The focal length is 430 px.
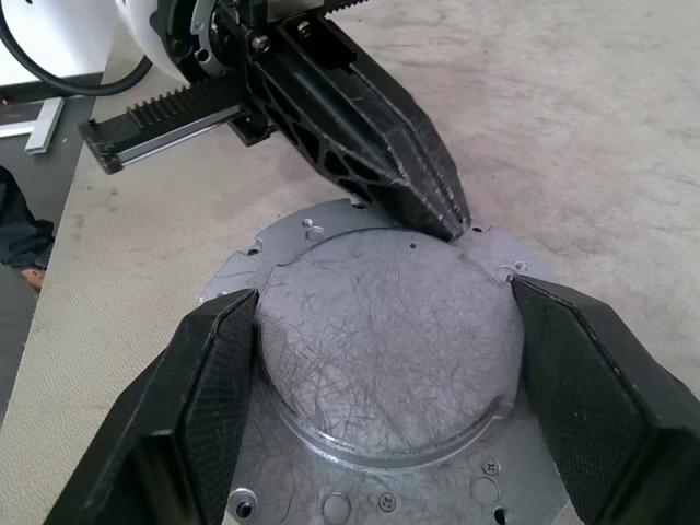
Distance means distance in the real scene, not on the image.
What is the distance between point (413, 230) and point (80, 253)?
13.0 centimetres

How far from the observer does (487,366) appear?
0.09 metres

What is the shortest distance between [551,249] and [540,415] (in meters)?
0.08

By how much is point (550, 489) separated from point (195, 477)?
2.50 inches

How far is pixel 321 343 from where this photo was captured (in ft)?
0.30

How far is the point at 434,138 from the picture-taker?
0.384 ft

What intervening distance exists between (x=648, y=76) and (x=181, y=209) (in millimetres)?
220

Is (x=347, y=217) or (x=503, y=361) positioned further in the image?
(x=347, y=217)

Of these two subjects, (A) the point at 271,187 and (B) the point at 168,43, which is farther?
(A) the point at 271,187

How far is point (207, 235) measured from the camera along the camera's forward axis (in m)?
0.17

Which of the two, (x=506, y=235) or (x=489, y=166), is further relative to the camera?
(x=489, y=166)

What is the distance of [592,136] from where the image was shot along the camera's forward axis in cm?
17.8

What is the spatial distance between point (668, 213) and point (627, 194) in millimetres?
15

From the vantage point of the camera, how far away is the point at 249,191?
175mm

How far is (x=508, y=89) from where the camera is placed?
0.20m

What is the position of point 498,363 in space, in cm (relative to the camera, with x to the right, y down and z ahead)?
(3.1, 2.1, 8.9)

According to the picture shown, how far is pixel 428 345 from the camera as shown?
9.0cm

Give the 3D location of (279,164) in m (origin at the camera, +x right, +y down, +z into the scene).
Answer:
(-0.028, -0.041, 0.182)

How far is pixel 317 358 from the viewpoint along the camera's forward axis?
0.09 m

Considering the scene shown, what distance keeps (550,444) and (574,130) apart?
14.8 cm

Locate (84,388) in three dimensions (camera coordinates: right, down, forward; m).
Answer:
(-0.082, 0.040, 0.133)

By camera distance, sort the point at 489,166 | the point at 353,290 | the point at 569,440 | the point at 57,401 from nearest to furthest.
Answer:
the point at 569,440
the point at 353,290
the point at 57,401
the point at 489,166

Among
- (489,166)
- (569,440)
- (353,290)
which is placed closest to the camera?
(569,440)
